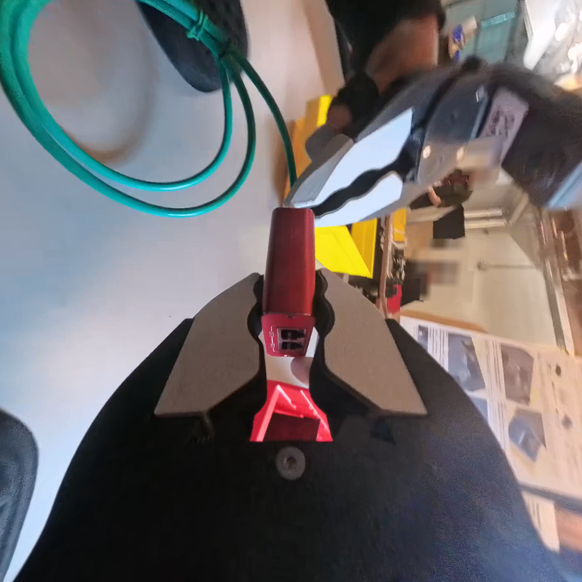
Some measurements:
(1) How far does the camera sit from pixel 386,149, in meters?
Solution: 0.159 meters
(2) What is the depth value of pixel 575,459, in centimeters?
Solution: 49.1 centimeters
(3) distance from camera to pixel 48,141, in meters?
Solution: 0.131 meters
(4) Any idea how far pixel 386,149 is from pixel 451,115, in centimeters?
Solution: 4.6 centimeters
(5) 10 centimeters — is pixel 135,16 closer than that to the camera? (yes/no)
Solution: No
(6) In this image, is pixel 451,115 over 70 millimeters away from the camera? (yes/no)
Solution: Yes
